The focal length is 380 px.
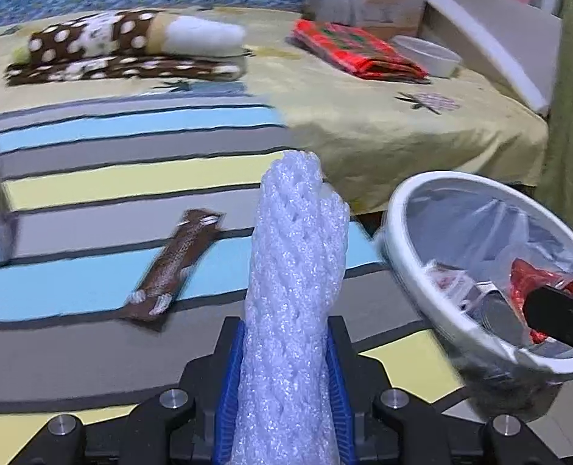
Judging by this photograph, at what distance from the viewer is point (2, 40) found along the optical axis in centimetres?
79.2

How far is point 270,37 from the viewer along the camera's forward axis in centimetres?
102.1

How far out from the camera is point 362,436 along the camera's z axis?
69mm

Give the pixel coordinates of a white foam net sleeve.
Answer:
[293,320]

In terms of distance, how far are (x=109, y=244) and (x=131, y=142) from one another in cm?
13.8

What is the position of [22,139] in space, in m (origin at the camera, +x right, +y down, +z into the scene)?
(-0.269, -0.095, 0.304)

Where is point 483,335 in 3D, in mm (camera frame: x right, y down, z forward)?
(123, 65, 205)

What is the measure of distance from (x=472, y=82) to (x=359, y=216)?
0.721 meters

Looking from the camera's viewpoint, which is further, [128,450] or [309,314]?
[309,314]

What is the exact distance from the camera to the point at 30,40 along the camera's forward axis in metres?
0.538

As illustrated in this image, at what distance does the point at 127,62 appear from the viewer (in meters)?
0.634

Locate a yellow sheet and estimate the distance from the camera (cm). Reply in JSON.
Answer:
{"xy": [382, 107], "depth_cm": 68.9}

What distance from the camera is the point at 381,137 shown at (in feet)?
2.113

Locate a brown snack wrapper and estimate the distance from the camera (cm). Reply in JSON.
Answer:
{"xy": [175, 265], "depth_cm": 21.2}

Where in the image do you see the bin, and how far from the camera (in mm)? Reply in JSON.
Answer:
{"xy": [407, 265], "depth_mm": 247}

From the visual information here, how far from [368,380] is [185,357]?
11.8 centimetres

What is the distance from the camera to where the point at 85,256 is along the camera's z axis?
0.697 feet

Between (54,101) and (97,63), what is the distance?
0.147 meters

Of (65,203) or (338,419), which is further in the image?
(65,203)

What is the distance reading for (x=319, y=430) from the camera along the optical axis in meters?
0.085

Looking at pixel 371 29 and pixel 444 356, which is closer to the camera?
pixel 444 356
